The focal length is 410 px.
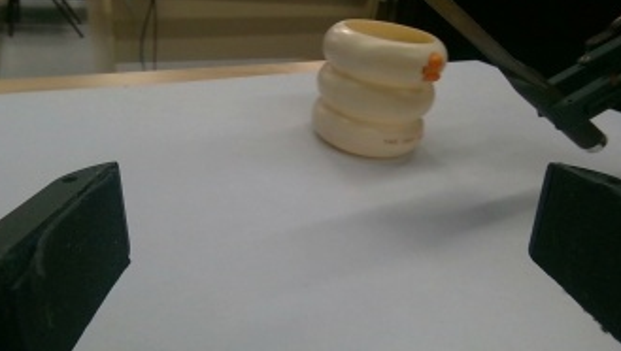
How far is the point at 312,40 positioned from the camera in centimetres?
189.5

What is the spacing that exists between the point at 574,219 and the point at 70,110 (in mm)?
395

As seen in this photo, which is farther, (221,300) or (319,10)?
(319,10)

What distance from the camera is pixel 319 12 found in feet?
6.023

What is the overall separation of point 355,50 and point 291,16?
158.0 centimetres

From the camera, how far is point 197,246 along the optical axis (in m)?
0.240

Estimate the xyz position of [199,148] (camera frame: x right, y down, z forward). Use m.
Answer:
(-0.094, -0.023, 0.339)

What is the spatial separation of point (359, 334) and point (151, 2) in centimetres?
155.0

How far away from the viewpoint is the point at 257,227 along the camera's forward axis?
0.264 meters

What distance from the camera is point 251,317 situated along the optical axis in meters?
0.203

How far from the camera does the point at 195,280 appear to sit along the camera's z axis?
0.715 feet

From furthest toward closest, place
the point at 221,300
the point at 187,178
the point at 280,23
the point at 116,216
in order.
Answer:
the point at 280,23 → the point at 187,178 → the point at 221,300 → the point at 116,216

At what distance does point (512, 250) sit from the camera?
284 mm

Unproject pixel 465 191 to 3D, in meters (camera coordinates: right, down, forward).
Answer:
(0.125, 0.013, 0.342)

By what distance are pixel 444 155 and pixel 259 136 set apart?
0.572ft

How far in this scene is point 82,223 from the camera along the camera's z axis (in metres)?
0.072

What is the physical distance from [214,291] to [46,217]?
0.525 ft

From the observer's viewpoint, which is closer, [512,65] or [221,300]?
[221,300]

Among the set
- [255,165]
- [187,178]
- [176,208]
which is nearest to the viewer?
[176,208]

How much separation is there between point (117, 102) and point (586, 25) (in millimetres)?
1278

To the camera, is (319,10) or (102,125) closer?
(102,125)

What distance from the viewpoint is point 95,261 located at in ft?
0.249

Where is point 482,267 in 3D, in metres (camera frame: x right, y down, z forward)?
(0.108, 0.058, 0.266)
